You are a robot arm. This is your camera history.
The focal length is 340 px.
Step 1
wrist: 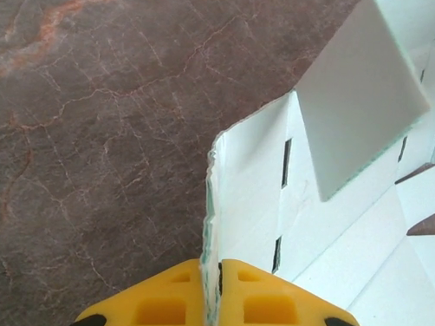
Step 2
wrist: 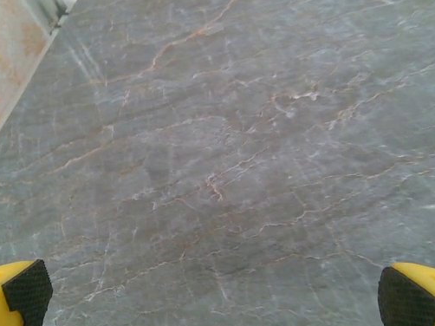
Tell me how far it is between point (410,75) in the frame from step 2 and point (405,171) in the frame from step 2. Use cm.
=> 9.1
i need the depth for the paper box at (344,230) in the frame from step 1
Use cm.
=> 20.4
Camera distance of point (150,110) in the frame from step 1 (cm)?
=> 17.1
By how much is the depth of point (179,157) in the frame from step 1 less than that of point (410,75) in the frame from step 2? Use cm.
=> 9.3
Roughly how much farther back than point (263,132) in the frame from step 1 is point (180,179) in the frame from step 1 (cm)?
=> 6.6
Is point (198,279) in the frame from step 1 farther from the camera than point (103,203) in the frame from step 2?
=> No
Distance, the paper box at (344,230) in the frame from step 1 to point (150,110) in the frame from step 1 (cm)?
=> 13.2
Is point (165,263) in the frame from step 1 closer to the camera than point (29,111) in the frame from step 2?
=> Yes
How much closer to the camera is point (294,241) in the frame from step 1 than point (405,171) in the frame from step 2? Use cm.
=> 6.7
